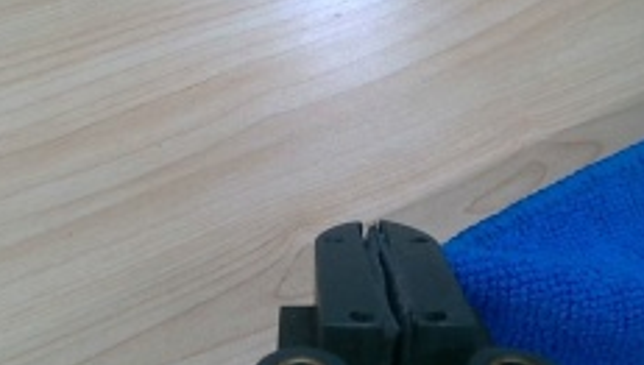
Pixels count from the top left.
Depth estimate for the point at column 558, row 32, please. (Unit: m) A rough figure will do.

0.26 m

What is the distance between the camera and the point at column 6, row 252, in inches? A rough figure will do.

7 in

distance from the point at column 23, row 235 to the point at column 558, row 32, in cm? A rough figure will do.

22 cm

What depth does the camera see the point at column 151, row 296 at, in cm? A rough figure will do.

17 cm

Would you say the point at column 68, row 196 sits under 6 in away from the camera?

no

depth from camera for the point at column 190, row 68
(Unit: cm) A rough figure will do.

23 cm

